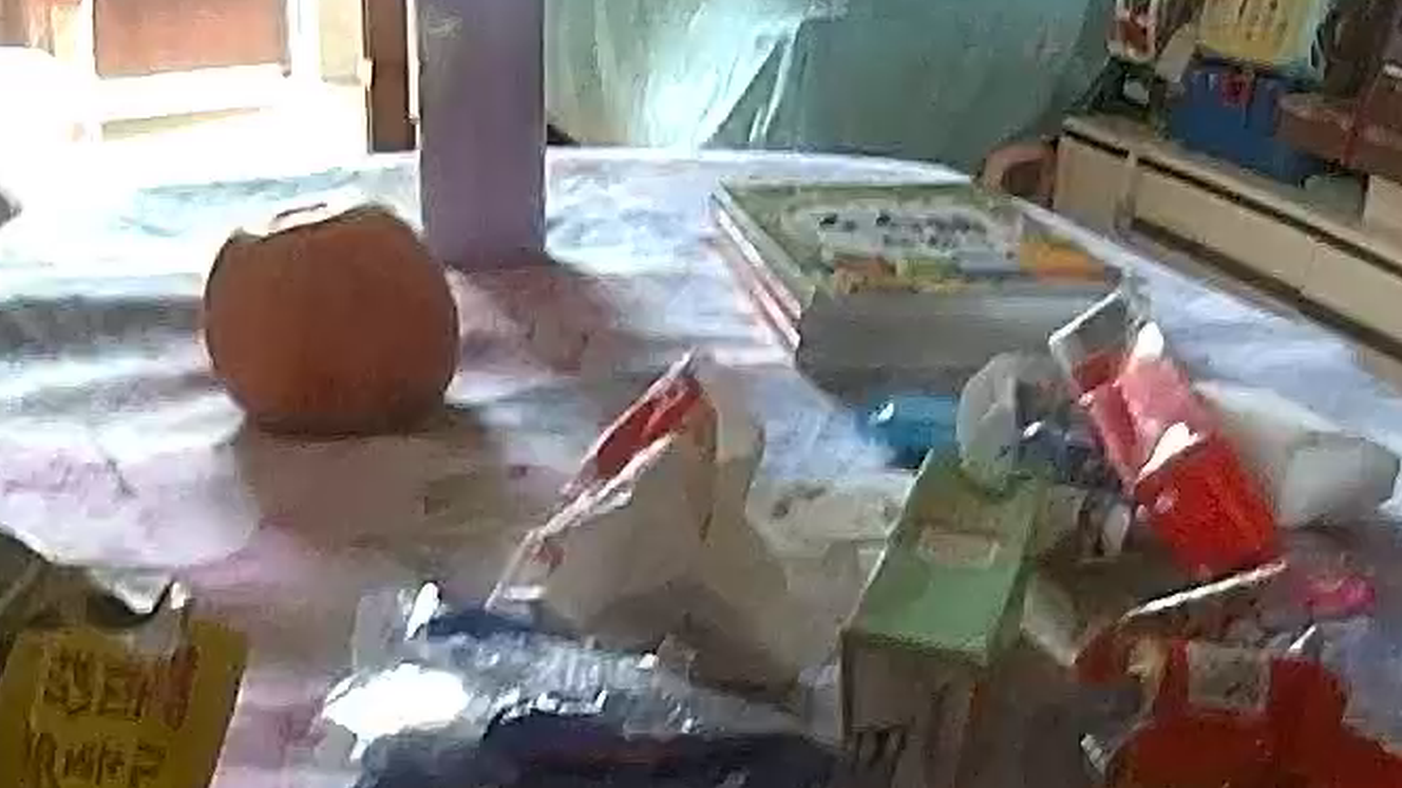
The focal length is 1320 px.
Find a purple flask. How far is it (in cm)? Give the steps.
Position in the image: (478, 64)
Edges: (414, 76), (543, 73)
Apparent span = √((543 - 414)² + (76 - 73)²) = 129 px
Actual span ≈ 6.2 cm
Distance = focal length × actual span / apparent span = 1320 × 6.2 / 129 = 63.4 cm
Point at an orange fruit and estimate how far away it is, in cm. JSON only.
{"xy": [330, 349], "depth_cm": 46.6}
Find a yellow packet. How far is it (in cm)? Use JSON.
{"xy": [115, 740], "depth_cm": 27.3}
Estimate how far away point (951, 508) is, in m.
0.328
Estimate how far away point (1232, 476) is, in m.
0.348
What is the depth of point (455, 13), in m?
0.593
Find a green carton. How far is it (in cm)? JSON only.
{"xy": [949, 645], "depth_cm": 27.9}
